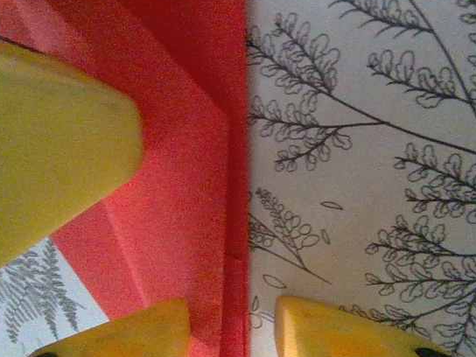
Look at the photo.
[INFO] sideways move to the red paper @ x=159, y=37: left 18 millimeters
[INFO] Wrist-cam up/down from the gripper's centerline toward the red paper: up
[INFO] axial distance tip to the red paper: 21 millimeters
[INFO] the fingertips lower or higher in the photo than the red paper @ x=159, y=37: lower
